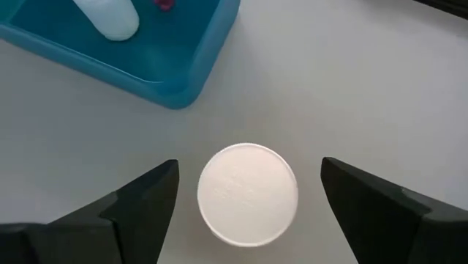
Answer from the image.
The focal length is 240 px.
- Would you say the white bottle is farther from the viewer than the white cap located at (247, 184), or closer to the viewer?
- farther
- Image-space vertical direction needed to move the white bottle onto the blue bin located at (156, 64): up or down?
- down
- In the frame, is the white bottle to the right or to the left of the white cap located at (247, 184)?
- left
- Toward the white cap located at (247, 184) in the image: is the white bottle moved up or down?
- down
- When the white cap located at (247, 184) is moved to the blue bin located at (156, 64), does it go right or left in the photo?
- left
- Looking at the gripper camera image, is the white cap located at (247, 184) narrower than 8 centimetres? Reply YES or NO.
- YES
